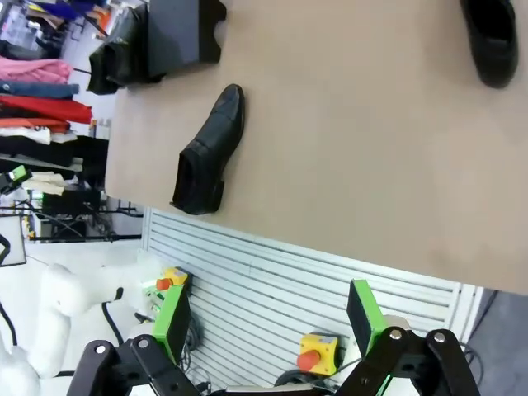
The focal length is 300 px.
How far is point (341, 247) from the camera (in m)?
0.463
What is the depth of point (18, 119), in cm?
134.0
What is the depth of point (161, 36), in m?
0.650
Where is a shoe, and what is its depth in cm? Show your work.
Pixel: (199, 190)
Edges: (189, 212), (229, 85)
Span in pixels = √((229 - 189)² + (212 - 85)²) = 133 px
True span ≈ 26.8 cm
Depth = focal length × true span / span in pixels = 300 × 26.8 / 133 = 60.5 cm
